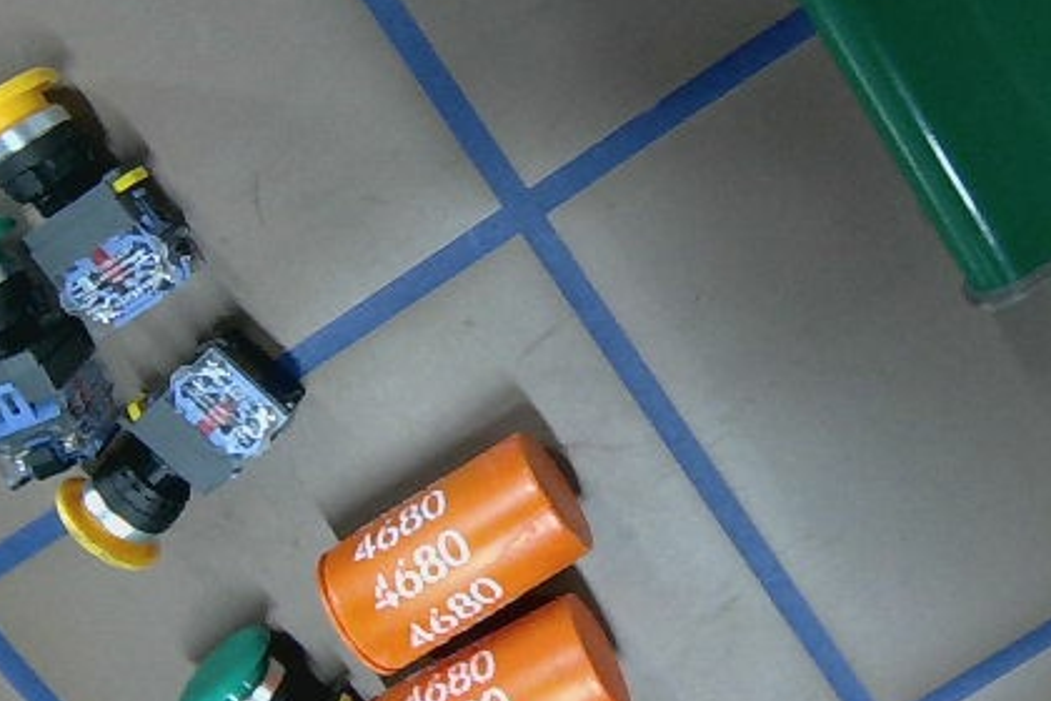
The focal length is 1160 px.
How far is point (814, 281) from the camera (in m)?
0.40
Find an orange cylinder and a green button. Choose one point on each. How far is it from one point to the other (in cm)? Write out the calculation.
Orange cylinder: pixel (501, 521), depth ≈ 36.1 cm
Green button: pixel (228, 677), depth ≈ 38.2 cm
Gap in the image plane ≈ 10.8 cm
Depth gap = 38.2 - 36.1 = 2.1 cm
Straight-line distance = sqrt(gap in the image plane^2 + depth gap^2) = sqrt(10.8^2 + 2.1^2) = 11.0 cm
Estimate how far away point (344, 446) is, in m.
0.40
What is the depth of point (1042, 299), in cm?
40.3
